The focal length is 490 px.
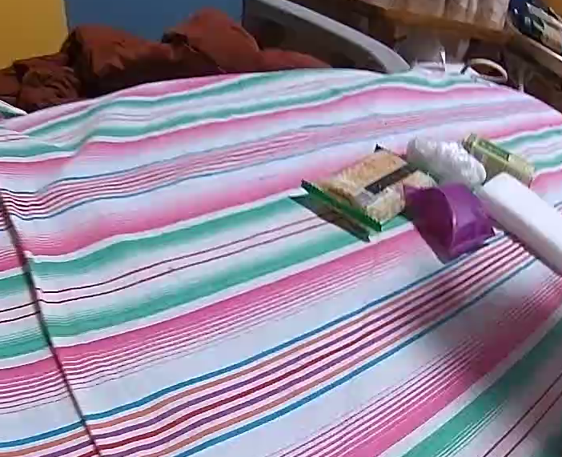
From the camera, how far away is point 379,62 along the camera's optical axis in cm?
73.0

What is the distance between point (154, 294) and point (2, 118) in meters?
0.29

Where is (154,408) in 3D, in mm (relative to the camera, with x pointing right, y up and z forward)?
(-52, -75, 190)

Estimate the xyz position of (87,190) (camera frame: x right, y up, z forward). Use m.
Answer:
(-0.124, 0.028, 0.306)

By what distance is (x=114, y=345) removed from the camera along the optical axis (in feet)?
0.70

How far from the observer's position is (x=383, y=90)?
0.53 m

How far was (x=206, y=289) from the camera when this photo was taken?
255 millimetres

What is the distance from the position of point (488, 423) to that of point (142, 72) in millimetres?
521

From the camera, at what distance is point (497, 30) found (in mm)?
1138

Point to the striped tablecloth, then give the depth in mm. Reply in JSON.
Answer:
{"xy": [177, 343], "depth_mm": 222}

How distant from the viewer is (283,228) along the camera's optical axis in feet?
1.02

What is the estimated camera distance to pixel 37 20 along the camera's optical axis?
772 millimetres

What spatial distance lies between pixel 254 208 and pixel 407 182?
0.390ft

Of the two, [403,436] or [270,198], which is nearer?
[403,436]

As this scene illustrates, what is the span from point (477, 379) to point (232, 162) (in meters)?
0.23

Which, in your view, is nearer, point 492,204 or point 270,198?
point 270,198

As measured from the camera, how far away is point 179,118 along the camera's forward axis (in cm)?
41.4

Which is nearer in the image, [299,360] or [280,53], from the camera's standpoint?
[299,360]
